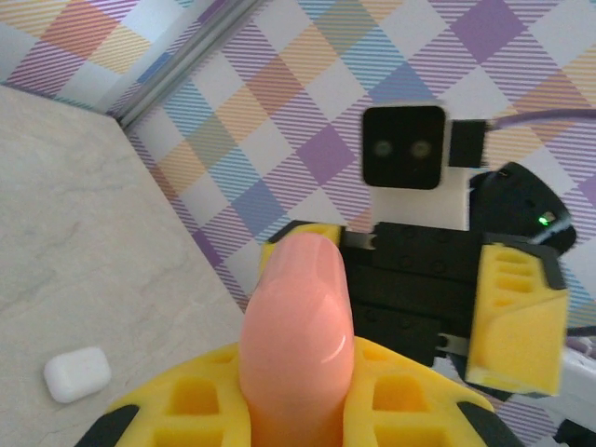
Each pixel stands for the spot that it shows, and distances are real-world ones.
the spot at pixel column 221, row 381–the spot at pixel column 555, row 217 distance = 235mm
depth reading for the spot at pixel column 82, row 322 = 400mm
depth reading for the spot at pixel column 70, row 245 = 451mm
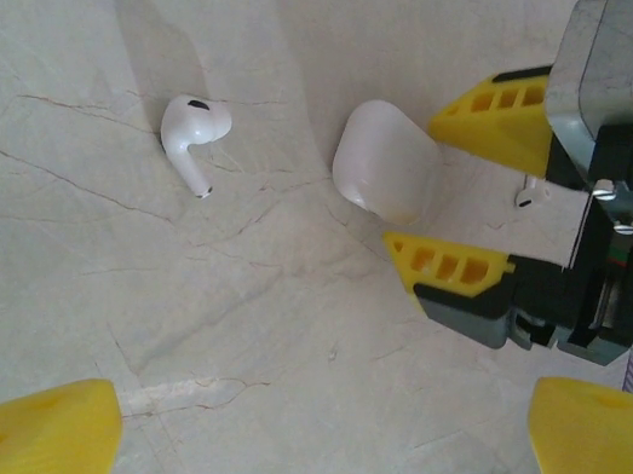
the spot at pixel column 528, row 125–the spot at pixel column 39, row 142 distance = 181mm
depth reading for the spot at pixel column 528, row 125 = 199mm
depth reading for the spot at pixel column 381, row 425 = 262mm
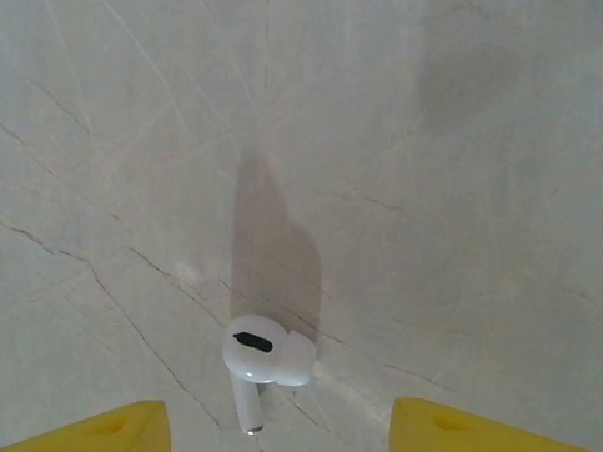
the spot at pixel column 392, row 5–the spot at pixel column 54, row 259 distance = 112mm
depth reading for the spot at pixel column 249, row 108 = 112mm
depth reading for the spot at pixel column 392, row 5 = 100mm
